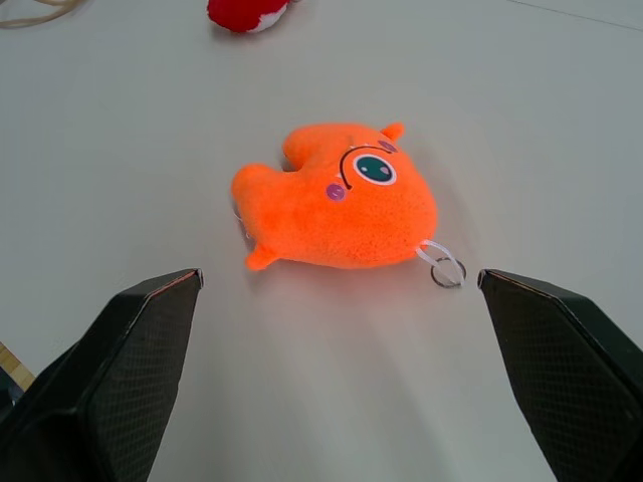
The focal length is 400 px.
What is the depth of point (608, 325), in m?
0.067
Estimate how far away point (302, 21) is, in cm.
34.3
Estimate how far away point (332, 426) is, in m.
0.183
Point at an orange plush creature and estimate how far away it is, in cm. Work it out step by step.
Location: (354, 206)
Endpoints: (234, 197), (431, 194)
Span in pixels = sqrt((431 - 234)^2 + (197 - 194)^2) = 197 px
Real span: about 10.0 cm
Depth = focal length * real span / span in pixels = 400 * 10.0 / 197 = 20.3 cm
